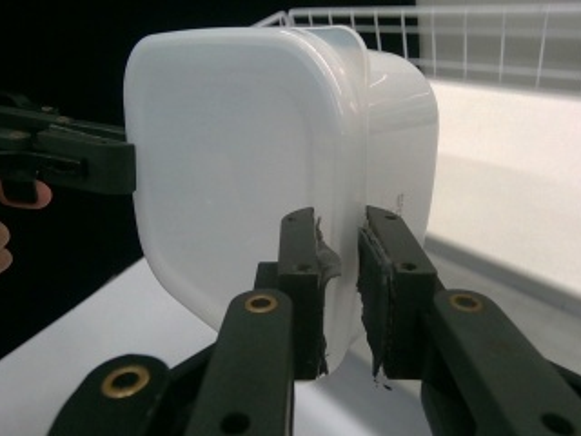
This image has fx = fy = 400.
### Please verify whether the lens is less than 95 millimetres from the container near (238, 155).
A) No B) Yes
A)

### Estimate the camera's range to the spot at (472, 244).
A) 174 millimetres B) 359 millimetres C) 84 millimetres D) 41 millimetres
A)

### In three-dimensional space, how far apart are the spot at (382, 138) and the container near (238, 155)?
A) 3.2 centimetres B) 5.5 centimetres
B)

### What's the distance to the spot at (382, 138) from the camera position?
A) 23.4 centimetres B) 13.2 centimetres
B)

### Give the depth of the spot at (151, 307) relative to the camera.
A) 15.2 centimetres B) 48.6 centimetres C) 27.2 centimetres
B)

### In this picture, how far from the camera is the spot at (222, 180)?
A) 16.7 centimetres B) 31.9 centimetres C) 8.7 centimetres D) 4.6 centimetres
A)

